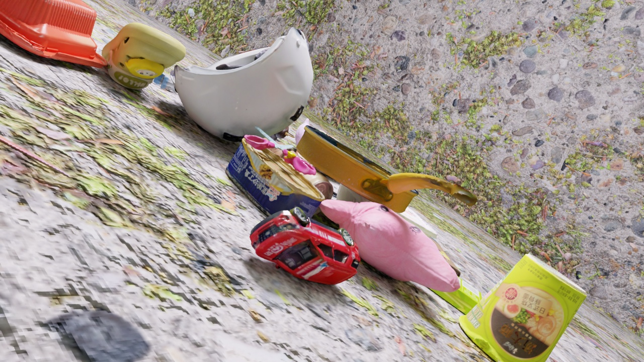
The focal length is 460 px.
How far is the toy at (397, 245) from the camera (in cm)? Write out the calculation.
Opposite edges: (325, 200), (457, 289)
Actual size: about 20.0 cm
Size in pixels = sqrt((457 - 325)^2 + (289 - 200)^2) = 159 px
Distance from the camera = focal length * actual size / size in pixels = 460 * 20.0 / 159 = 57.9 cm
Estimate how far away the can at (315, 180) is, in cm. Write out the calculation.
Opposite edges: (277, 149), (316, 214)
Actual size: about 10.7 cm
Size in pixels = sqrt((316 - 277)^2 + (214 - 149)^2) = 76 px
Distance from the camera = focal length * actual size / size in pixels = 460 * 10.7 / 76 = 64.8 cm
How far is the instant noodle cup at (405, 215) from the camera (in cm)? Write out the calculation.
Opposite edges: (337, 191), (435, 231)
Actual size: about 18.4 cm
Size in pixels = sqrt((435 - 337)^2 + (231 - 191)^2) = 106 px
Distance from the camera = focal length * actual size / size in pixels = 460 * 18.4 / 106 = 79.8 cm
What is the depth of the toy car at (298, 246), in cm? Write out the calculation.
Opposite edges: (257, 224), (357, 272)
Actual size: about 10.0 cm
Size in pixels = sqrt((357 - 257)^2 + (272 - 224)^2) = 111 px
Distance from the camera = focal length * actual size / size in pixels = 460 * 10.0 / 111 = 41.4 cm
